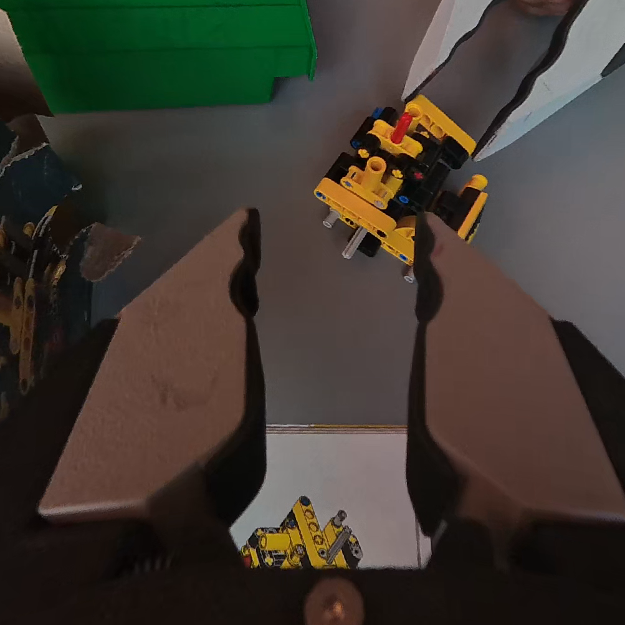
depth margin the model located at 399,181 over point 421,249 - 9.2 centimeters.
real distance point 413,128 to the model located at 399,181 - 3.1 centimeters.
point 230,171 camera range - 24.9 centimeters.
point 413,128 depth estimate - 22.2 centimeters.
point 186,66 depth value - 21.6 centimeters.
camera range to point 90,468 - 7.2 centimeters.
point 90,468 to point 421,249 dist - 8.3 centimeters.
